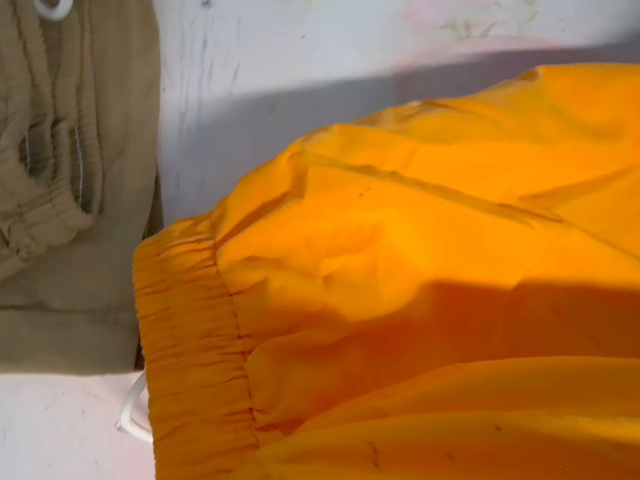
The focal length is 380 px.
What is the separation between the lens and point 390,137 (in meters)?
0.19

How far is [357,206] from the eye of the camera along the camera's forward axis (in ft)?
0.58

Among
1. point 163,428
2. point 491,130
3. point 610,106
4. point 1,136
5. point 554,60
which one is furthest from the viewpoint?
point 554,60

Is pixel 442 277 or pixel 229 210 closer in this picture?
pixel 229 210

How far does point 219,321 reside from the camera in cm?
14.7

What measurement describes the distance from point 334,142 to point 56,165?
130 millimetres

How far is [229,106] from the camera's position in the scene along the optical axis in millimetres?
225

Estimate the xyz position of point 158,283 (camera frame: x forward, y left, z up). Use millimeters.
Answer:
(149, 69, -17)

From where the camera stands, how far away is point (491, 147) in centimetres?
20.9

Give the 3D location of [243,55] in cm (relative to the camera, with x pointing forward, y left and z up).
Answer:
(23.4, 4.7, 10.0)

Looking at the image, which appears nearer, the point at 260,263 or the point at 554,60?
the point at 260,263

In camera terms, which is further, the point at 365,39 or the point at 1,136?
the point at 365,39

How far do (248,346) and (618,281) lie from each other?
184mm

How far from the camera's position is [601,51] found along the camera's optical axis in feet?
0.97

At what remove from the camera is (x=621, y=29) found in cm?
30.3

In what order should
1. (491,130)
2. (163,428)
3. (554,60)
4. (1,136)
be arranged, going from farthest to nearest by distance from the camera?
1. (554,60)
2. (491,130)
3. (1,136)
4. (163,428)

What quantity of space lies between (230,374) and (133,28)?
186 mm

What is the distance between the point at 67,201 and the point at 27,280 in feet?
0.15

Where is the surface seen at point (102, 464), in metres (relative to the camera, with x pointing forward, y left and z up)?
(0.163, 0.112, -0.109)

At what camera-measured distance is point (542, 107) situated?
228 mm

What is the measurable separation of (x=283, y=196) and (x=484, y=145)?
0.321ft

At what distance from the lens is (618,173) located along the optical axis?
23.8 cm

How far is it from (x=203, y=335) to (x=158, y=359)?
2.0 cm
